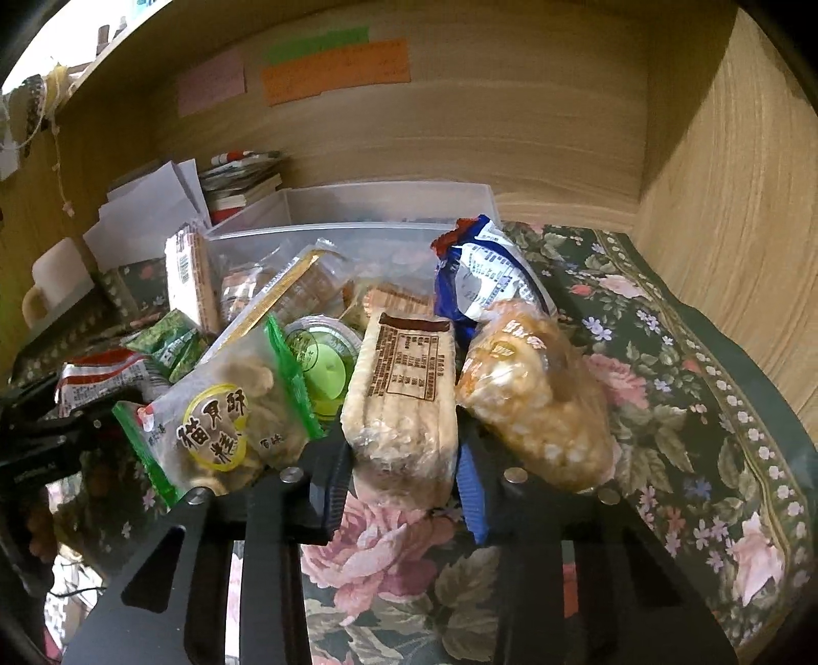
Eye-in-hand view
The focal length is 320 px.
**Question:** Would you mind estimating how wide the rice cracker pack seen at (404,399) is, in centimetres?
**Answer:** roughly 3.7 centimetres

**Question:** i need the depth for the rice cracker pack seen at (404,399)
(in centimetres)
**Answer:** roughly 10.5 centimetres

